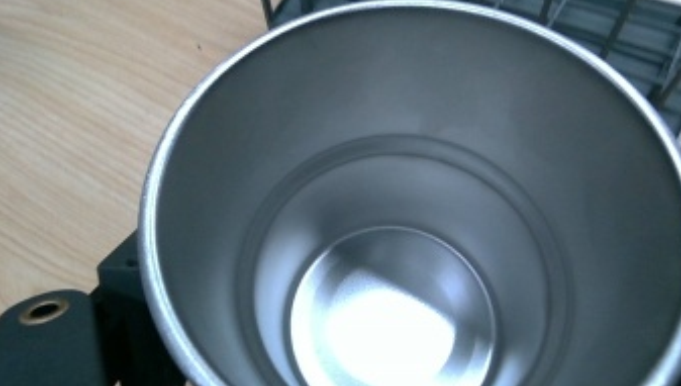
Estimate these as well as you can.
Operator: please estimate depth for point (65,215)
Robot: Its depth is about 0.221 m.
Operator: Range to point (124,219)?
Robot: The depth is 0.216 m.
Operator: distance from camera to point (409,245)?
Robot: Roughly 0.130 m from the viewpoint.
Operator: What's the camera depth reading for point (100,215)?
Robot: Approximately 0.219 m.
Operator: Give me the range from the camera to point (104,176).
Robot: Close to 0.232 m.
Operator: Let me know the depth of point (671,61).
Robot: About 0.218 m from the camera.
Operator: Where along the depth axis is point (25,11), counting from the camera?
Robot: Its depth is about 0.322 m.
